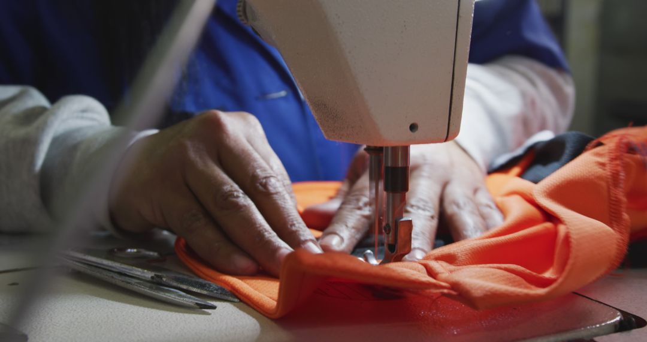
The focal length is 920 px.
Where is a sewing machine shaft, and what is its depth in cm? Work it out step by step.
Pixel: (394, 198)
Opposite edges: (386, 147), (395, 260)
Size in the image = sqrt((395 - 386)^2 + (260 - 147)^2) = 113 px
Real size ≈ 7.3 cm
Distance = focal length * real size / size in the image = 920 * 7.3 / 113 = 59.4 cm
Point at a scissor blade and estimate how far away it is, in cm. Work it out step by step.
Pixel: (141, 285)
Opposite edges: (62, 260), (215, 308)
Size in the image = sqrt((215 - 62)^2 + (308 - 260)^2) = 160 px
Real size ≈ 10.3 cm
Distance = focal length * real size / size in the image = 920 * 10.3 / 160 = 59.2 cm
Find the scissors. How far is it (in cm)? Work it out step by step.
Pixel: (145, 276)
Opposite edges: (62, 253), (238, 301)
Size in the image = sqrt((238 - 62)^2 + (301 - 253)^2) = 182 px
Real size ≈ 12.1 cm
Distance = focal length * real size / size in the image = 920 * 12.1 / 182 = 61.2 cm
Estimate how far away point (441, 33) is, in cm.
56.4
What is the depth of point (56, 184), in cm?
78.5
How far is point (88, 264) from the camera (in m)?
0.640
